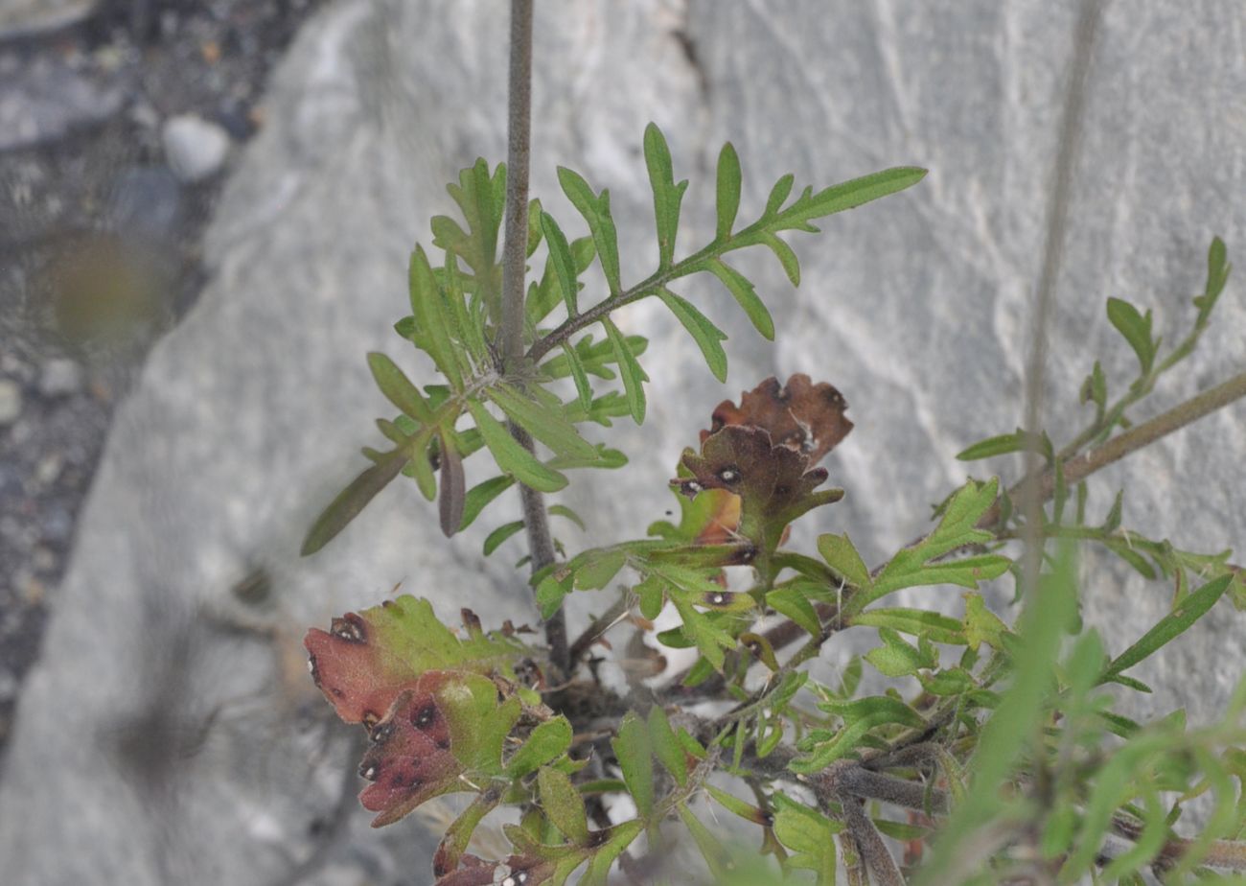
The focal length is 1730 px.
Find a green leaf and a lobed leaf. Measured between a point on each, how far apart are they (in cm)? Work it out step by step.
Green leaf: at (848, 195), depth ≈ 22.7 cm
Lobed leaf: at (663, 192), depth ≈ 23.0 cm
Gap across the image ≈ 2.4 cm
Depth gap = 23.0 - 22.7 = 0.3 cm
Distance = √(gap across the image² + depth gap²) = √(2.4² + 0.3²) = 2.4 cm
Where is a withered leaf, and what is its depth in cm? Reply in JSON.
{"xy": [790, 415], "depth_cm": 27.7}
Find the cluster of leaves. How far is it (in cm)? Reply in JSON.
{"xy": [552, 349], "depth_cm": 24.6}
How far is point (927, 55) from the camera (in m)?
0.37
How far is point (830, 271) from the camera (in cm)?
38.3
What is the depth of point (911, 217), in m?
0.37
